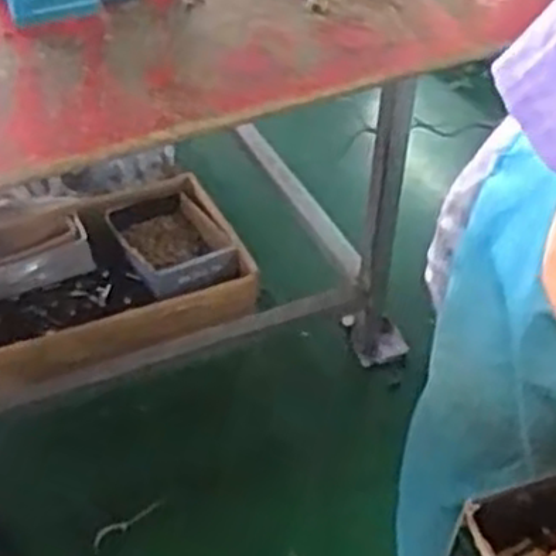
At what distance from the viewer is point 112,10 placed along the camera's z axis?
4.159ft

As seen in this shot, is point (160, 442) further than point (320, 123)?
No

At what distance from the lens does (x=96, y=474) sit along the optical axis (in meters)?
1.649

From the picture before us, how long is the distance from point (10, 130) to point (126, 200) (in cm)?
99.4

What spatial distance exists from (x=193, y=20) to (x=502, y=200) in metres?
0.660

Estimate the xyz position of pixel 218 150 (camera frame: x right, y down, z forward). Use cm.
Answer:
(-13.9, -29.1, 217.1)

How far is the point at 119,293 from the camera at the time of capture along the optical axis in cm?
186.2

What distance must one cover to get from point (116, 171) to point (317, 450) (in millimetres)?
810

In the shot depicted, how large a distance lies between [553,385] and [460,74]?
200.6cm

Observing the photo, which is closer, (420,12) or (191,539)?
(420,12)

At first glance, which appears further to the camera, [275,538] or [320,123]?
[320,123]

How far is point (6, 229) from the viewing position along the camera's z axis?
1889 mm

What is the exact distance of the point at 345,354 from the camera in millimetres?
1907

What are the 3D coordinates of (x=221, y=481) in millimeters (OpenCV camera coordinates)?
(-101, 368, 1673)

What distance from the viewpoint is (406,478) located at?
931 millimetres

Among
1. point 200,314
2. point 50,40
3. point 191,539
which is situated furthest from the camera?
point 200,314

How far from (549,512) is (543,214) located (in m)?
0.211

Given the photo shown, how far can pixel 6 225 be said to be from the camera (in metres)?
1.917

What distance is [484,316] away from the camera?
2.482 ft

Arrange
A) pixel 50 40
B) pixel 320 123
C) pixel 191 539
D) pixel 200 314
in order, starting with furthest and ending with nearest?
pixel 320 123 > pixel 200 314 > pixel 191 539 > pixel 50 40

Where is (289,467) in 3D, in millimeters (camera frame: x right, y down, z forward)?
(20, 342, 1687)

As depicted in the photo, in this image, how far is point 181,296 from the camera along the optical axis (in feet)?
6.056

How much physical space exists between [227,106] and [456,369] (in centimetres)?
44.3
